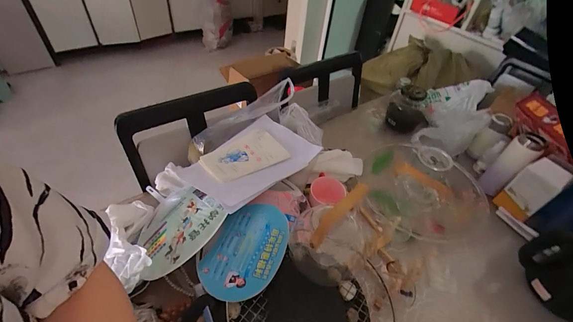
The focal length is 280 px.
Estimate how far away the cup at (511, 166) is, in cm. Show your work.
Endpoints: (480, 186), (540, 136)
Actual size ≈ 21.0 cm
Size in the image = √((540 - 480)² + (186 - 136)²) = 78 px
Depth = focal length × actual size / size in the image = 280 × 21.0 / 78 = 75.4 cm
